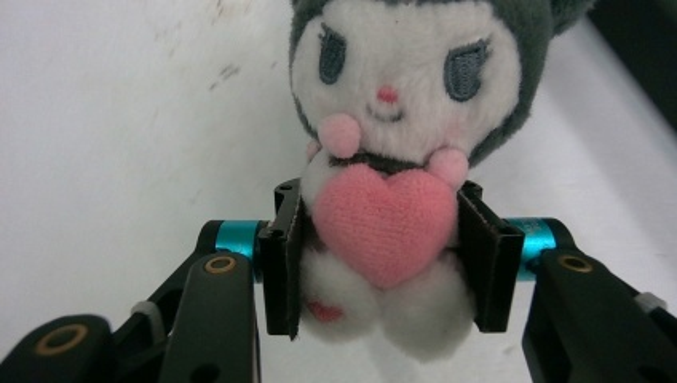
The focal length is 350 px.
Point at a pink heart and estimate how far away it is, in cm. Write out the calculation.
Position in the image: (384, 219)
Endpoints: (333, 177), (437, 254)
Apparent size = sqrt((437 - 333)^2 + (254 - 177)^2) = 129 px
True size ≈ 2.3 cm
Distance from the camera = focal length * true size / apparent size = 350 * 2.3 / 129 = 6.2 cm
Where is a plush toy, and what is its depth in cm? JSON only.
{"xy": [417, 71], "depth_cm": 5.8}
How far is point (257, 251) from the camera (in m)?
0.08
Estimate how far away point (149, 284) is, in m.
0.15
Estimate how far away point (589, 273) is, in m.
0.07
